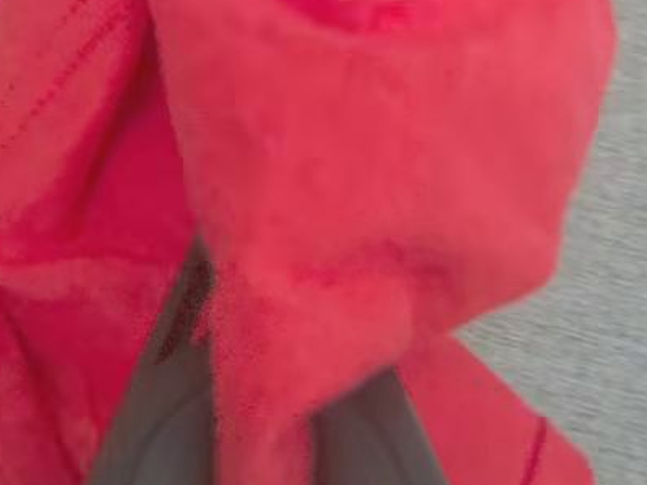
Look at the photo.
Estimate the distance that separates pixel (638, 313) and pixel (629, 432). In inches, please.
Around 1in.
Can you tell how far pixel (638, 388) is from the camera? In inches, please.
It's 8in away.
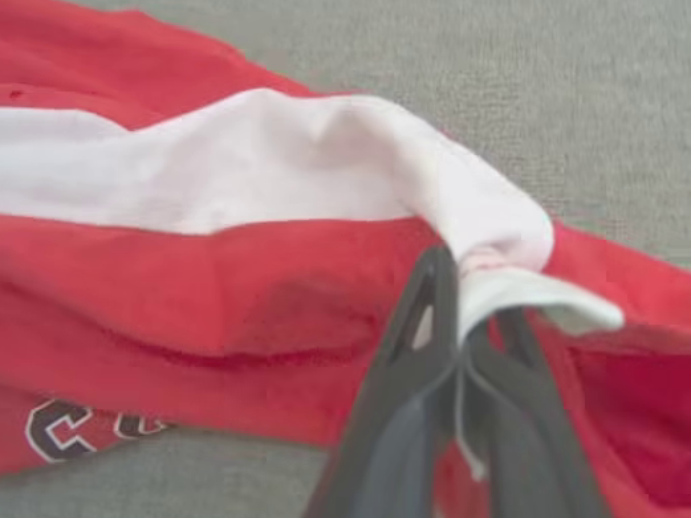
Estimate the distance that separates pixel (324, 11) and pixel (456, 107). In inches, please.
Around 3in.
Can you tell how far pixel (519, 166) is from the camera? In inches, please.
It's 8in away.
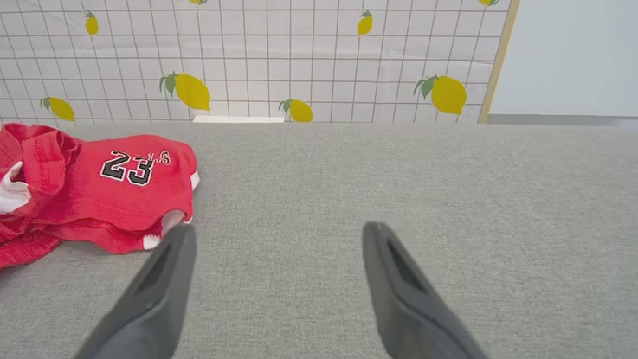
Estimate the distance that separates pixel (356, 22) and pixel (188, 89). In inches, please.
Around 16in.
Can you tell how far pixel (197, 336) is from the camera? In inches, please.
It's 9in away.
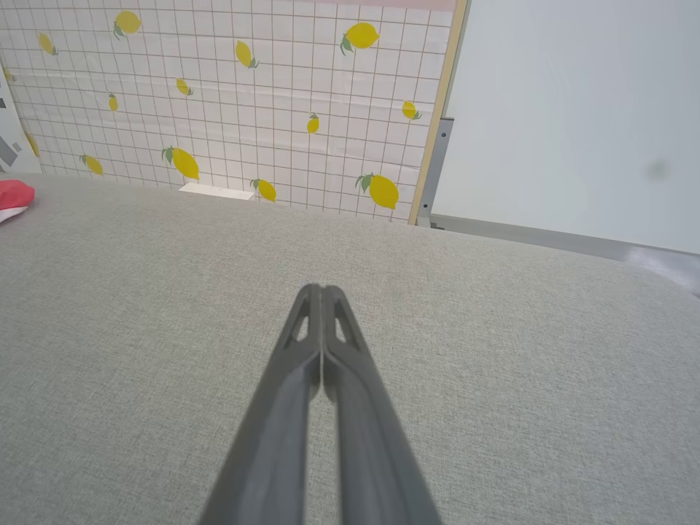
Estimate the distance that separates pixel (149, 319) and pixel (658, 138). In inches, please.
Around 47in.
Can you tell how far pixel (658, 138) is from the camera? In inches, please.
It's 37in away.
